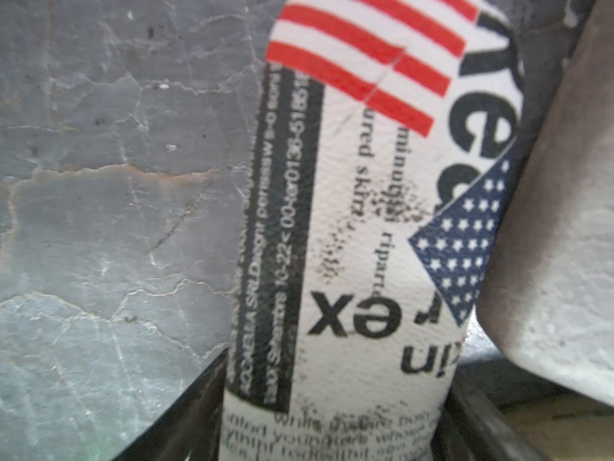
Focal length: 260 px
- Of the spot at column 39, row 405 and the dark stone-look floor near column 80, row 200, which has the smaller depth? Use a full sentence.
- Of the spot at column 39, row 405 and the dark stone-look floor near column 80, row 200, the lower depth value goes to the dark stone-look floor near column 80, row 200.
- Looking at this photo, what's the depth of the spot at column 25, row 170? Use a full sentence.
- From the viewpoint of this photo, the spot at column 25, row 170 is 10.5 centimeters away.
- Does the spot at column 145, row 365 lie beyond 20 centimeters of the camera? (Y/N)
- N
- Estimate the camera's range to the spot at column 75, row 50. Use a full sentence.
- In this image, the depth of the spot at column 75, row 50 is roughly 9.3 centimeters.
